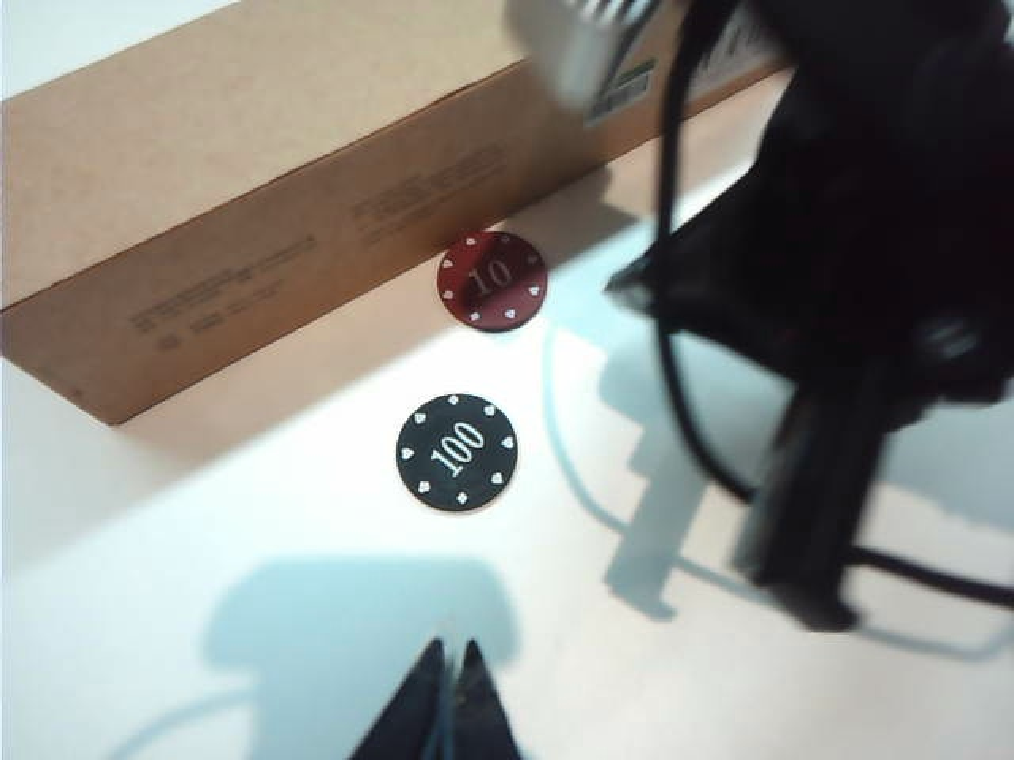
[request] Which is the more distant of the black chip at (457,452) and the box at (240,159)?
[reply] The black chip.
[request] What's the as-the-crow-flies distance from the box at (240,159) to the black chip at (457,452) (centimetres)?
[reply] Around 10.3 centimetres.
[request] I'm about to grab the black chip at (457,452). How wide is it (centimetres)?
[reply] Around 3.8 centimetres.
